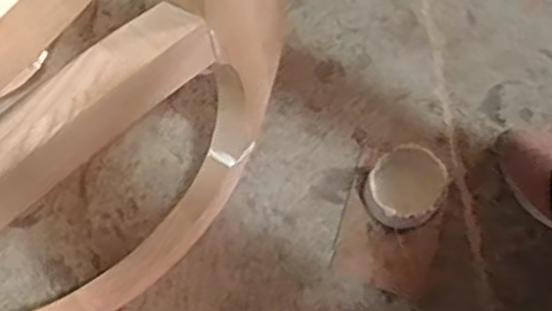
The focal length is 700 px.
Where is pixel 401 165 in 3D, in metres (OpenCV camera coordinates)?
(0.141, 0.011, 0.796)

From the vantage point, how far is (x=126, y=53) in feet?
1.260

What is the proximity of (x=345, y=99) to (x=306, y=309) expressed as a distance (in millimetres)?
262

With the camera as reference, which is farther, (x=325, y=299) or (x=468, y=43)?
(x=468, y=43)

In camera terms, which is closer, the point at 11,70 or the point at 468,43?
the point at 11,70

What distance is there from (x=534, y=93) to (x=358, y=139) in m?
0.235

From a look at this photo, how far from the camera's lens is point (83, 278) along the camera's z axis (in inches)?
31.10

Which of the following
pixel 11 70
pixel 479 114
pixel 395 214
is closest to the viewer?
pixel 11 70

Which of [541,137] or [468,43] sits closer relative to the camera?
[541,137]

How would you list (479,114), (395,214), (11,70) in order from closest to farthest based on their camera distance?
1. (11,70)
2. (395,214)
3. (479,114)

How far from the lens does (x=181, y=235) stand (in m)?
0.748

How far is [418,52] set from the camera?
897 mm

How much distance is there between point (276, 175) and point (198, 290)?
0.538 ft

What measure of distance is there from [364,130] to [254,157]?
0.138 metres

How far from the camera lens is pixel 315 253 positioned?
811mm

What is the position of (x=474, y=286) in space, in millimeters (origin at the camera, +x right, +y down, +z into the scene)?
(226, 150, 806)

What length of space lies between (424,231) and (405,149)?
0.100m

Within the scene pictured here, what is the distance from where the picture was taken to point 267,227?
817mm

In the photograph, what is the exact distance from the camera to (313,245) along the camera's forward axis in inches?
31.98

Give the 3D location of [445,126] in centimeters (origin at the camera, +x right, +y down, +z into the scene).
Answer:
(20.8, -3.6, 86.8)

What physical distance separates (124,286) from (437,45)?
490 mm

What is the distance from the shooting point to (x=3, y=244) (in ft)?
2.651

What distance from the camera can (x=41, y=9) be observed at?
256 mm
